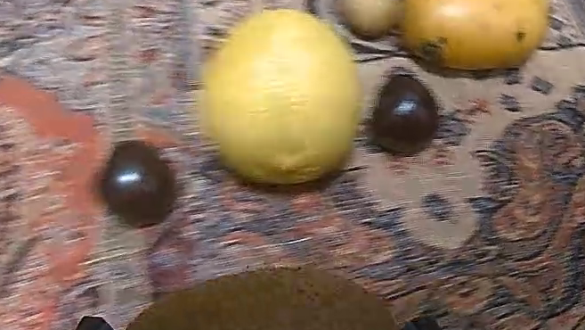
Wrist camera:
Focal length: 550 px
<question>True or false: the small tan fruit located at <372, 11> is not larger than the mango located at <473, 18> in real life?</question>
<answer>true</answer>
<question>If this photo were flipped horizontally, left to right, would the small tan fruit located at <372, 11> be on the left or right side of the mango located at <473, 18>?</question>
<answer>right</answer>
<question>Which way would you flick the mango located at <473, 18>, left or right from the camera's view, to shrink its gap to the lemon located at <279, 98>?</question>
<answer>left</answer>
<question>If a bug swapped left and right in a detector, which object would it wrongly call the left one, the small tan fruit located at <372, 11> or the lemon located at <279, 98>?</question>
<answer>the small tan fruit</answer>
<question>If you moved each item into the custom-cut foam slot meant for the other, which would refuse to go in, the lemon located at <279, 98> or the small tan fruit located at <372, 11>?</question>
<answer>the lemon</answer>
